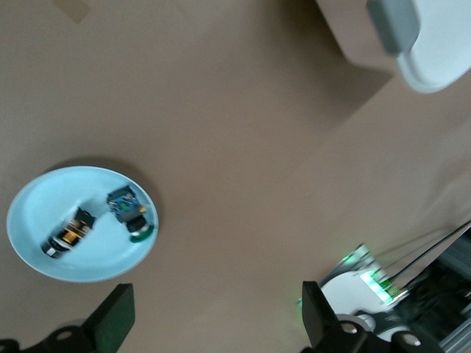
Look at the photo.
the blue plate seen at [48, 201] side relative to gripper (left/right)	left
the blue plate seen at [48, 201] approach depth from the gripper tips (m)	0.22
